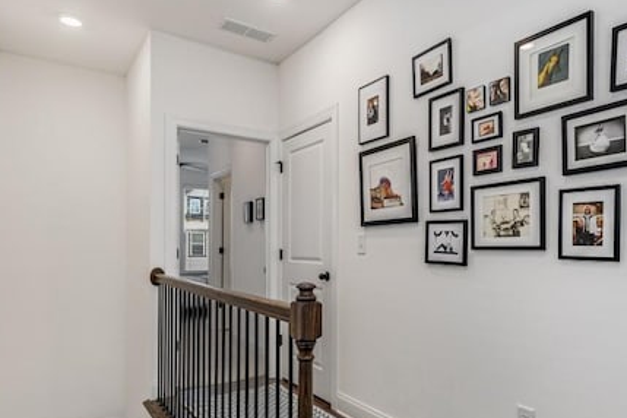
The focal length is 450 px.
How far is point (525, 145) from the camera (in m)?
1.90
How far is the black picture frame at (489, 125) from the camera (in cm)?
206.1
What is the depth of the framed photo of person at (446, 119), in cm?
226.6
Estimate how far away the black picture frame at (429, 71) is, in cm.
234.4
